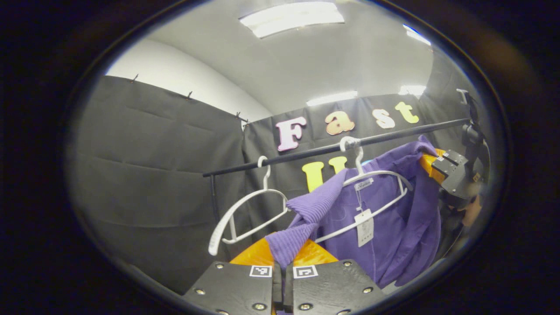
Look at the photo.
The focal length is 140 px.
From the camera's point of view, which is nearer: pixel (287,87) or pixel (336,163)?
Pixel (336,163)
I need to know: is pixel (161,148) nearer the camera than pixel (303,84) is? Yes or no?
Yes
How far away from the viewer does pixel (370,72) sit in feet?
5.5 feet
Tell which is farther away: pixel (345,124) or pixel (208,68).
Pixel (208,68)
